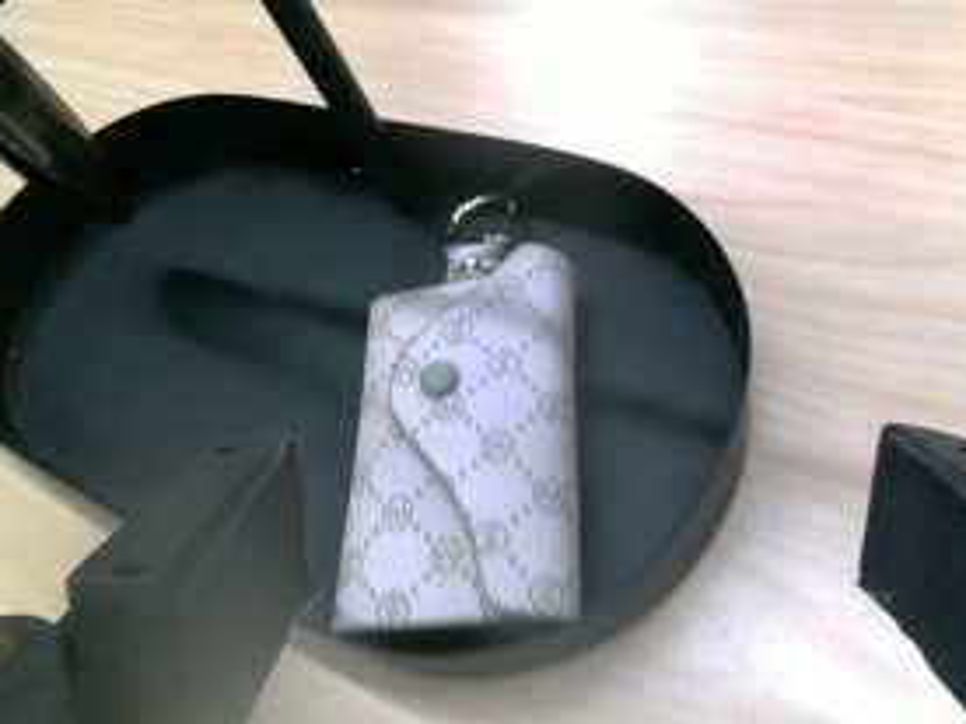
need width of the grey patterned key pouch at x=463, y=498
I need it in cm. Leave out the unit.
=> 5.8
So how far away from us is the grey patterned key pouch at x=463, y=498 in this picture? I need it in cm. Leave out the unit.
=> 18.2
